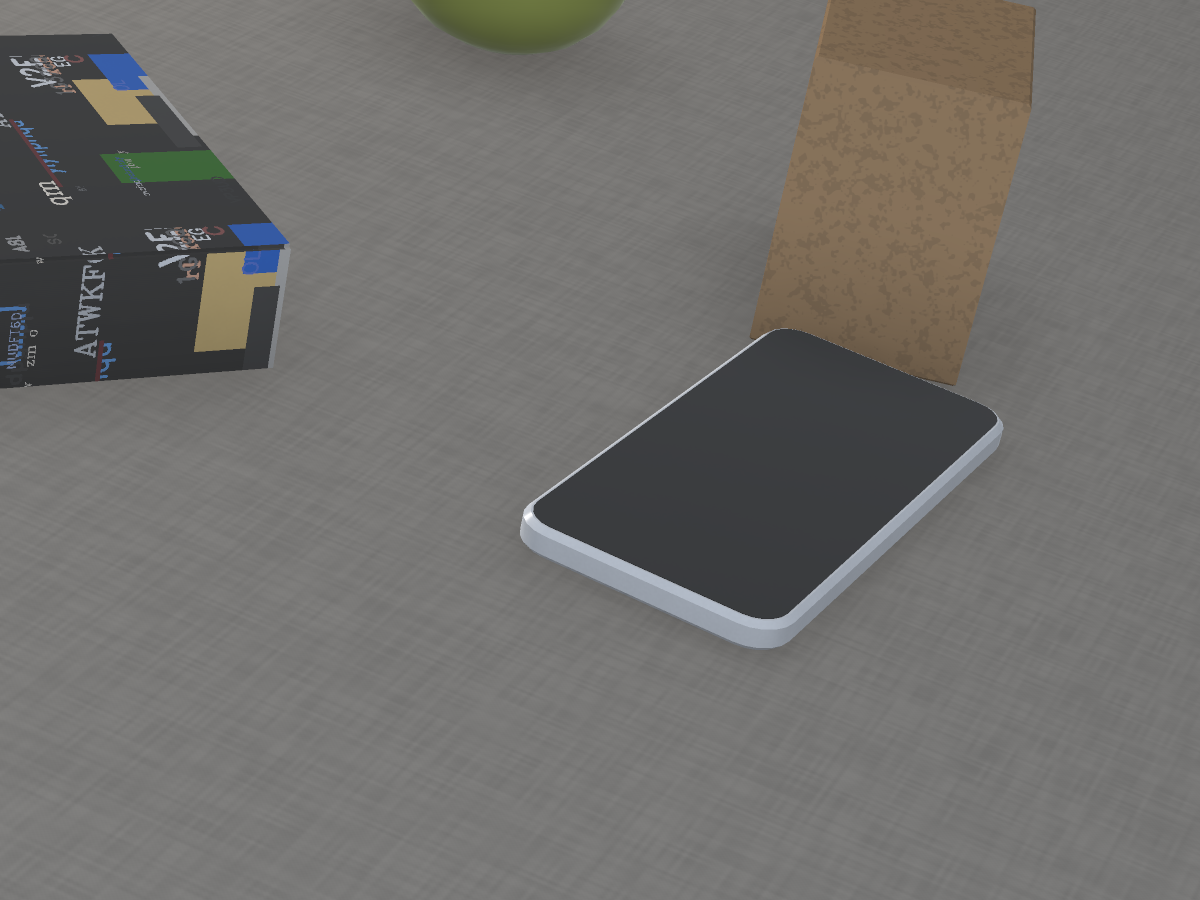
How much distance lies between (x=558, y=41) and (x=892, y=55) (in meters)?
0.182

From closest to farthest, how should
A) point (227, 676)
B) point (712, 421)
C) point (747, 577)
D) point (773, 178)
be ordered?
point (227, 676), point (747, 577), point (712, 421), point (773, 178)

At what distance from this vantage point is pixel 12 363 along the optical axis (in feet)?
2.371

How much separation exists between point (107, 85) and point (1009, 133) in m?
0.238

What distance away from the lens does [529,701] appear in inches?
25.60

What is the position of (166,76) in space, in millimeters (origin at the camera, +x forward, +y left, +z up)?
(905, 129, 111)

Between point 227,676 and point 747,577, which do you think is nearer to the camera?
point 227,676

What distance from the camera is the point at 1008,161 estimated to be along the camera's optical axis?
0.789 meters

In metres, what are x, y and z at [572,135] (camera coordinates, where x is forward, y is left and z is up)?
(0.923, 0.008, 0.096)

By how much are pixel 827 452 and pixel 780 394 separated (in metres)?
0.029

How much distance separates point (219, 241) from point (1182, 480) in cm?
25.9

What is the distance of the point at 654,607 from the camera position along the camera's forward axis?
0.692 meters

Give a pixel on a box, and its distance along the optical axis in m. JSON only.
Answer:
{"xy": [900, 178], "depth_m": 0.795}

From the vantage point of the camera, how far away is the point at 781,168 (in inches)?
36.66

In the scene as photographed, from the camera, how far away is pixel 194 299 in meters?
0.738

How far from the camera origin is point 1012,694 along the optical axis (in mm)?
689

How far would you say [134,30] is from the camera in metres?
0.932

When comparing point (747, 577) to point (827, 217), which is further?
point (827, 217)
